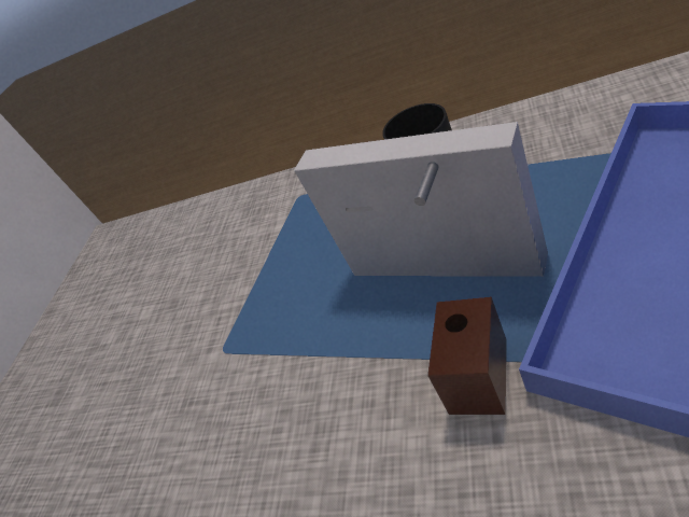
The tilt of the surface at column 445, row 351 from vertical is 90 degrees.
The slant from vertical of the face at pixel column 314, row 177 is 0 degrees.
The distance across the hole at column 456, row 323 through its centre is 1.7 centimetres.
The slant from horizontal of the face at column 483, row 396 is 90 degrees.
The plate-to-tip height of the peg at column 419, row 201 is 3.9 centimetres.
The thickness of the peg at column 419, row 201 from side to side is 0.8 centimetres.
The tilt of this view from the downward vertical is 51 degrees.
